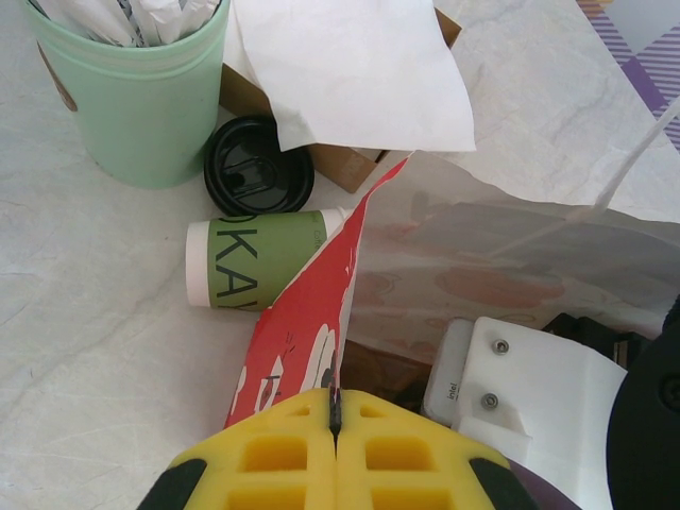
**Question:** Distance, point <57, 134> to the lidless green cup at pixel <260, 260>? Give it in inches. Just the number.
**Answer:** 8.1

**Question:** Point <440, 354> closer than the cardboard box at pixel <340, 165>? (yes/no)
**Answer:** Yes

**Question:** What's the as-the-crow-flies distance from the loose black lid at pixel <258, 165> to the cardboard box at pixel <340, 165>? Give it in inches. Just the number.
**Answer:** 2.8

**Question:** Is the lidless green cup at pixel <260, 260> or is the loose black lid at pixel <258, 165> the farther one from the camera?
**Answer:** loose black lid

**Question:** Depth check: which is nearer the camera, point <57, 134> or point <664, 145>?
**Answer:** point <57, 134>

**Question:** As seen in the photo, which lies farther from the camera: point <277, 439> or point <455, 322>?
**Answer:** point <455, 322>

